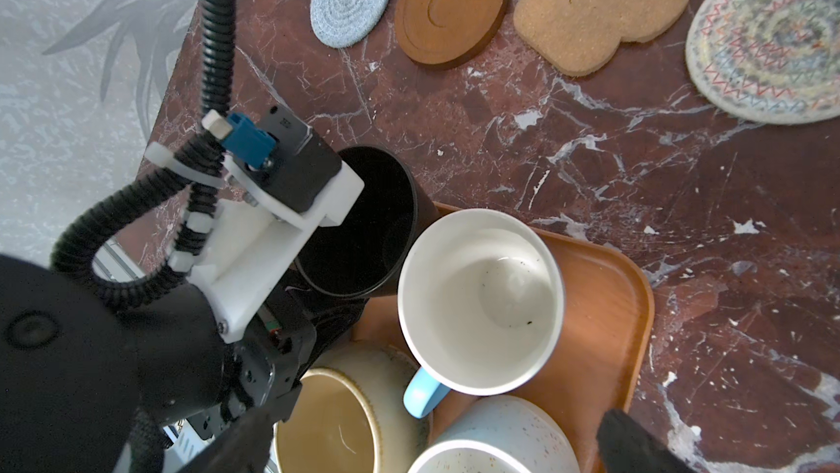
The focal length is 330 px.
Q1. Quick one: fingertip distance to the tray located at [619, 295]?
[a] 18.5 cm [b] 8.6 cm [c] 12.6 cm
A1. [a] 18.5 cm

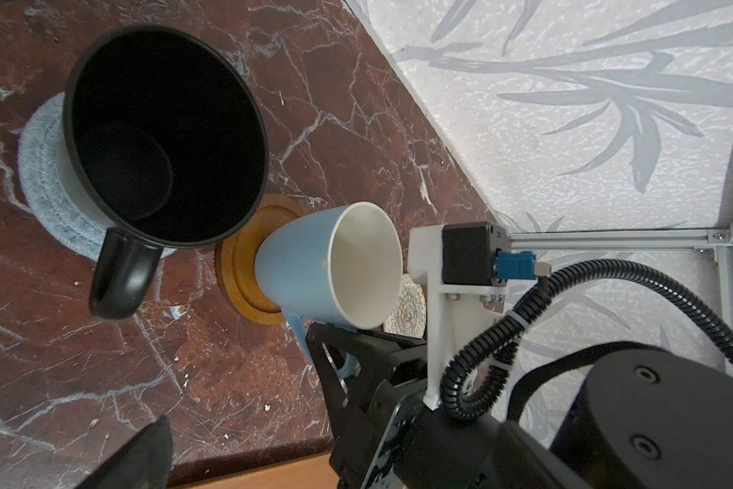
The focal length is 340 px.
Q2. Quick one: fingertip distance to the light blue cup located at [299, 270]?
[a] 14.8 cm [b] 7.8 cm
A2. [a] 14.8 cm

